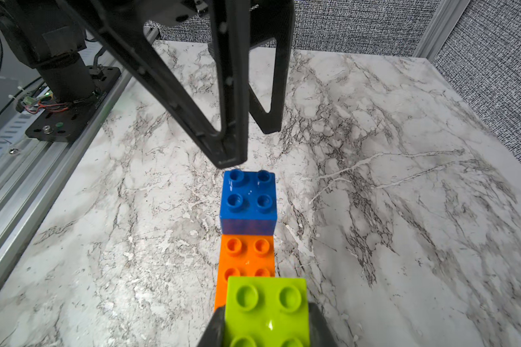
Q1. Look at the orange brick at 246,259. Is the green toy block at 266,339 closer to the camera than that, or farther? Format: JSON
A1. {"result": "closer"}

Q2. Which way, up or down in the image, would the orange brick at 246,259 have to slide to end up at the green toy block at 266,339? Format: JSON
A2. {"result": "down"}

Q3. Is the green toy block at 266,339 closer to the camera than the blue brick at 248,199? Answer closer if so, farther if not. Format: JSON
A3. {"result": "closer"}

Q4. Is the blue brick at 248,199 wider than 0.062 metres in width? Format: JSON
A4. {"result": false}

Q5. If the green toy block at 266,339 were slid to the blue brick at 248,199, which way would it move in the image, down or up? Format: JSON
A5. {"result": "up"}

